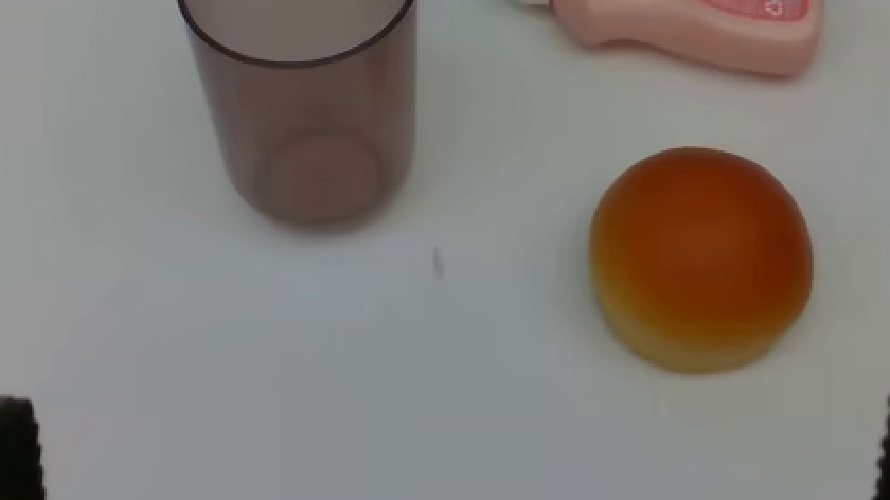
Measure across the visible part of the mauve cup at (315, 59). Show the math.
Real span: about 6.3 cm
Endpoints: (196, 59), (414, 59)
Span in pixels = 414 - 196 = 218 px
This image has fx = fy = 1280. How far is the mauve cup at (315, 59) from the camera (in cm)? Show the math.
Distance = focal length * real span / span in pixels = 1280 * 6.3 / 218 = 37.0 cm
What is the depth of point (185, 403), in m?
0.39
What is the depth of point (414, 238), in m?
0.43
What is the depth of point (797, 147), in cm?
45.0
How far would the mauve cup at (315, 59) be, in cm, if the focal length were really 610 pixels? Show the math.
Distance = focal length * real span / span in pixels = 610 * 6.3 / 218 = 17.6 cm
